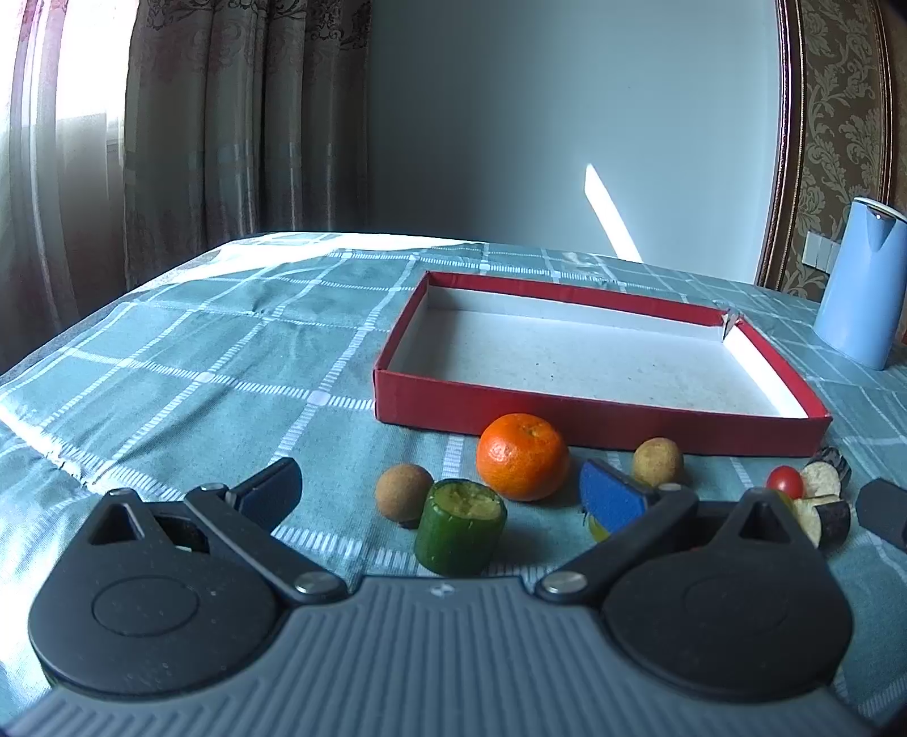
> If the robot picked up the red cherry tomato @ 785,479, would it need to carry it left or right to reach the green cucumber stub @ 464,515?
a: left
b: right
a
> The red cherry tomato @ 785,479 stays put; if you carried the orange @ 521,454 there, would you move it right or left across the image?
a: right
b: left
a
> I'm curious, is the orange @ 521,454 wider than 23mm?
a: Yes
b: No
a
